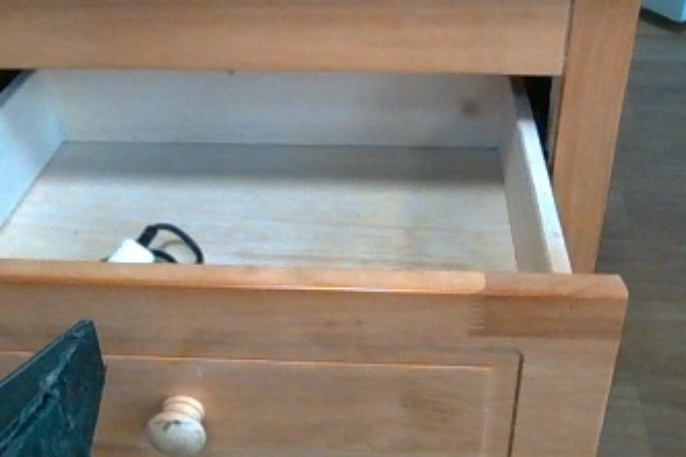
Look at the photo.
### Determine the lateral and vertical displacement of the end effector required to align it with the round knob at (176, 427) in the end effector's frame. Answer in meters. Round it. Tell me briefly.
It's 0.09 m to the left and 0.20 m down.

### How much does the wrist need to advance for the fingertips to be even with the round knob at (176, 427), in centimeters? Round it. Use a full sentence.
Only counting the approach direction, the round knob at (176, 427) is forward of the fingertip plane by 16 cm.

